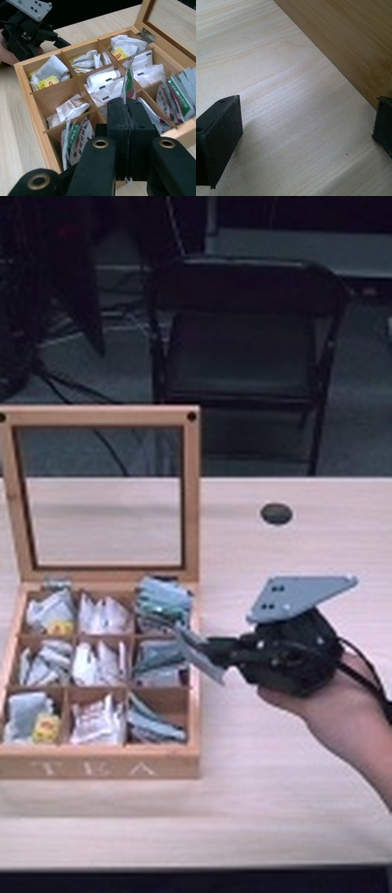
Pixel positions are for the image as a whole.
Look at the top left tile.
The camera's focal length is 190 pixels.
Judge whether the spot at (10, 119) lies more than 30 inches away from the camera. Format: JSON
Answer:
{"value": false}
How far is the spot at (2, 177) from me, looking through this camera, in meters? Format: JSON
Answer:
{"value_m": 0.273}
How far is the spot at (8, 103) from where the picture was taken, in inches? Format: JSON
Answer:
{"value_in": 14.2}
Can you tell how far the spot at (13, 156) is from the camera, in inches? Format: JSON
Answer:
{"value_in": 11.5}
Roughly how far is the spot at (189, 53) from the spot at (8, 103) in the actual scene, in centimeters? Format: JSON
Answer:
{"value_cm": 32.4}
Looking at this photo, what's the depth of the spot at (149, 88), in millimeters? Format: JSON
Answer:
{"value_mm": 264}
